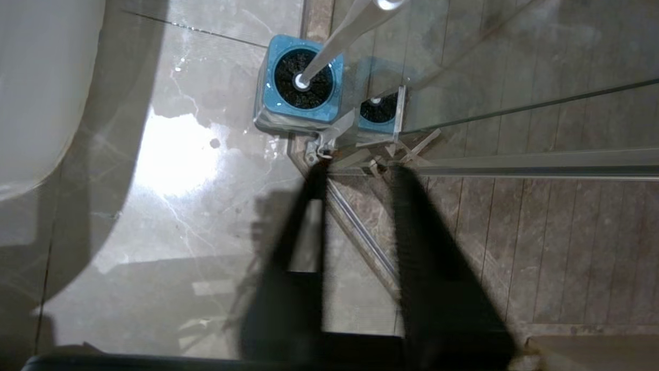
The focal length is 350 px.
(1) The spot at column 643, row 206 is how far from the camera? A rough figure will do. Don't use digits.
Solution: eight hundred ninety-one millimetres
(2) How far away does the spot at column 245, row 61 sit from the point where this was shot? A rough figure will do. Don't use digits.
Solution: five hundred ninety-five millimetres
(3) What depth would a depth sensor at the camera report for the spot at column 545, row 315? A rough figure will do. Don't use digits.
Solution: seven hundred sixty-seven millimetres
